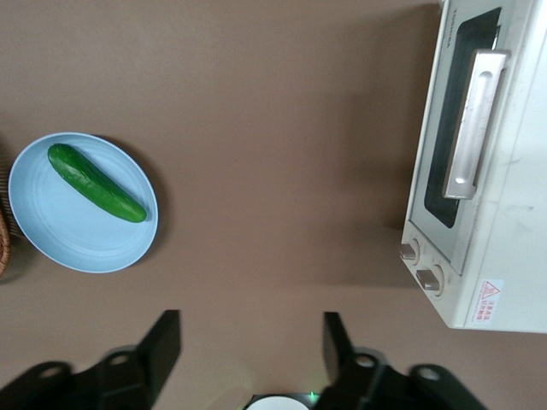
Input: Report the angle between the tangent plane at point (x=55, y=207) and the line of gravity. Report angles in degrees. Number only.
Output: 86
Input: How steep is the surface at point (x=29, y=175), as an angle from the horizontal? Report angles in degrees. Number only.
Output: 27
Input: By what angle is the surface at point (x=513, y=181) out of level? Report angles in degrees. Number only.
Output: 3
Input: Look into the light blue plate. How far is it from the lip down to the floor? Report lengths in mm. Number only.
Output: 19
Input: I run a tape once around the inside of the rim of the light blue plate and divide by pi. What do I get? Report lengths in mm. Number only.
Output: 208
